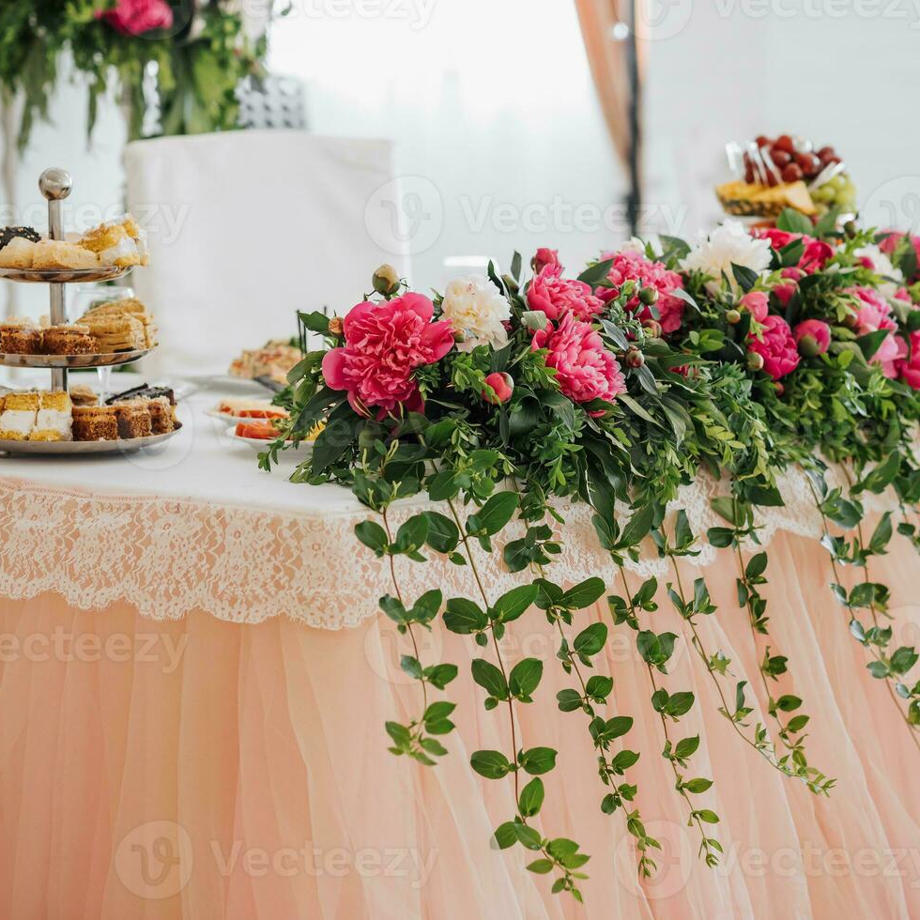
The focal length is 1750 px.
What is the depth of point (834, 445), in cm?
213.8
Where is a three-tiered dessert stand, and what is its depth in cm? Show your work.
Pixel: (57, 316)
Edges: (54, 167), (57, 452)
Size in pixels = √((57 − 54)² + (452 − 167)²) = 285 px
Actual size ≈ 33.4 cm
Distance from the camera = focal length × actual size ÷ size in pixels = 1750 × 33.4 ÷ 285 = 205.1 cm
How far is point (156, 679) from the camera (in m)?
1.813
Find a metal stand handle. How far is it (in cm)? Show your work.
Pixel: (57, 291)
Edges: (54, 167), (57, 388)
Size in pixels = √((57 − 54)² + (388 − 167)²) = 221 px
Actual size ≈ 26.3 cm
Distance from the camera = focal length × actual size ÷ size in pixels = 1750 × 26.3 ÷ 221 = 208.3 cm
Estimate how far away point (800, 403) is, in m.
2.100
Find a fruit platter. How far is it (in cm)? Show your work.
Pixel: (786, 179)
Edges: (720, 185), (855, 187)
Size in pixels = √((855 − 720)² + (187 − 185)²) = 135 px
Actual size ≈ 20.3 cm
Distance from the camera = focal length × actual size ÷ size in pixels = 1750 × 20.3 ÷ 135 = 263.1 cm
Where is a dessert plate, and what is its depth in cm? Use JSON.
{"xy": [59, 444], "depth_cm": 199.1}
